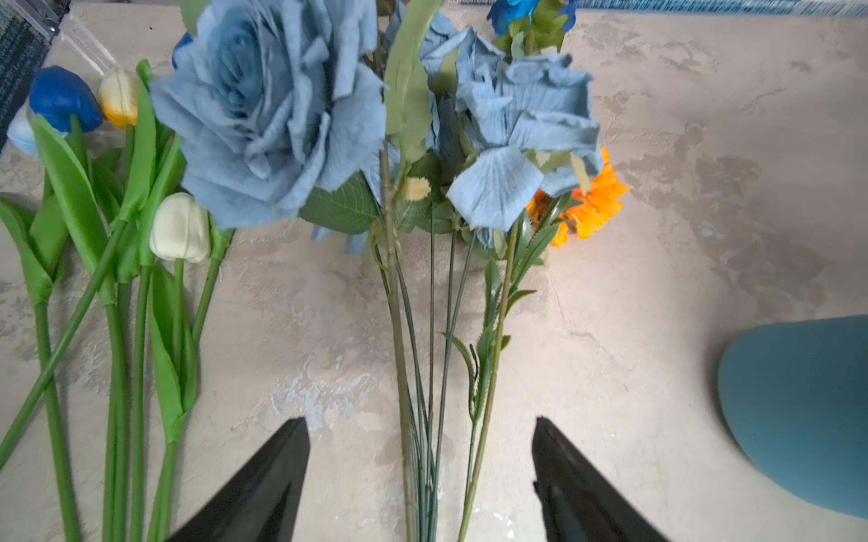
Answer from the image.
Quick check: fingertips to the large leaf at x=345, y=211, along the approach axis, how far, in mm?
77 mm.
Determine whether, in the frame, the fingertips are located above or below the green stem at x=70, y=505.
The fingertips appear above the green stem at x=70, y=505 in the frame.
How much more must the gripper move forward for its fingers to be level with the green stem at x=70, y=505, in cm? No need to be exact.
It's 4 cm.
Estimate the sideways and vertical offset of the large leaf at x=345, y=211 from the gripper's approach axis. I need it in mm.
The gripper should go 32 mm left and 43 mm up.
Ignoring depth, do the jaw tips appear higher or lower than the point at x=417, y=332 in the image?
The jaw tips are lower in the image.
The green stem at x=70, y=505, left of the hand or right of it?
Left, no doubt.
